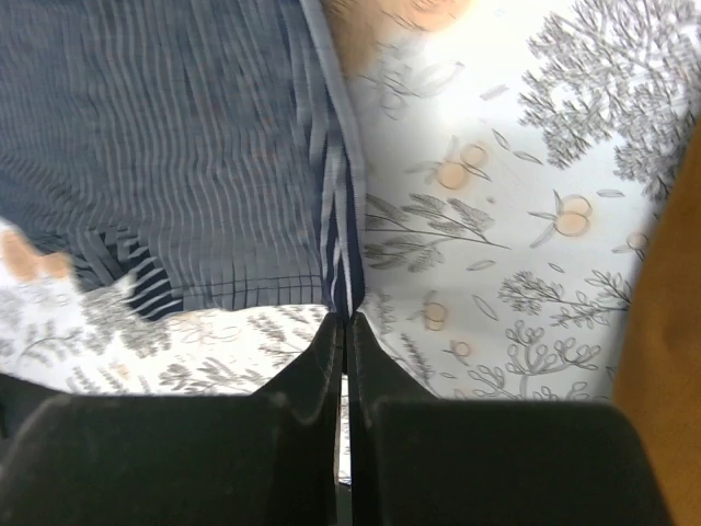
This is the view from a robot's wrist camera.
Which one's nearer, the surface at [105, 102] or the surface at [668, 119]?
The surface at [668, 119]
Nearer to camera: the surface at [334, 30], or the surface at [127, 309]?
The surface at [334, 30]
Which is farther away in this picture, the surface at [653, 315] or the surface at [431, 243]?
The surface at [431, 243]
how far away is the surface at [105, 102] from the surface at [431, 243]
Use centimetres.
16.2 centimeters
